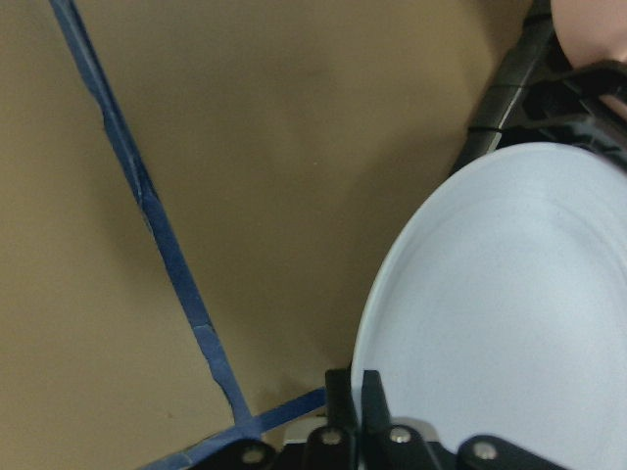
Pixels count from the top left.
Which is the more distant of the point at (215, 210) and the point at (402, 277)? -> the point at (215, 210)
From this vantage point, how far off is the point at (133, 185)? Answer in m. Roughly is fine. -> 0.21 m
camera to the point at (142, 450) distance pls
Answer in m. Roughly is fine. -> 0.22 m
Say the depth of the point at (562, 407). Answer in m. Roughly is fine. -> 0.20 m
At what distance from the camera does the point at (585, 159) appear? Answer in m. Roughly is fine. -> 0.18 m
